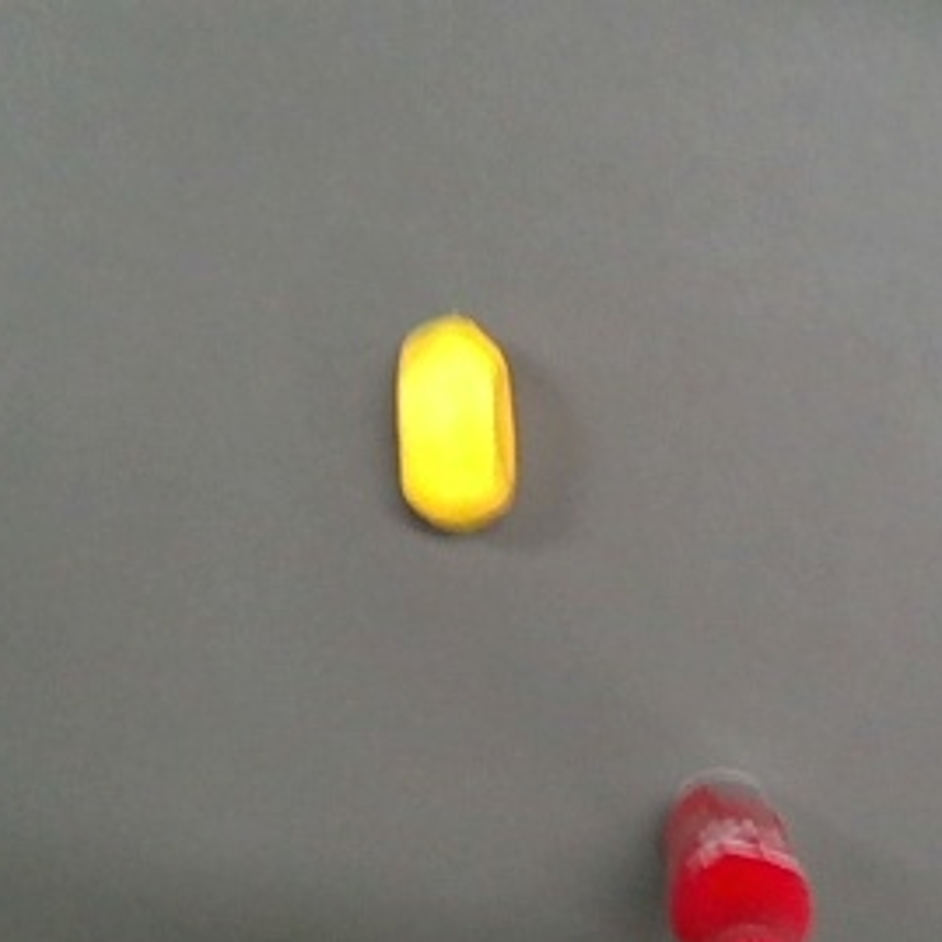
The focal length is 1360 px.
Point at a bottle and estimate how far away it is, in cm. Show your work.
Pixel: (740, 898)
Edges: (670, 903), (810, 903)
Apparent span = 810 - 670 = 140 px
Real span ≈ 4.9 cm
Distance = focal length · real span / apparent span = 1360 · 4.9 / 140 = 47.6 cm
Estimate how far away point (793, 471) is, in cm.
57.9
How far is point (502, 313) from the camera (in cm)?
56.9
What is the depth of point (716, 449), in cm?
57.7
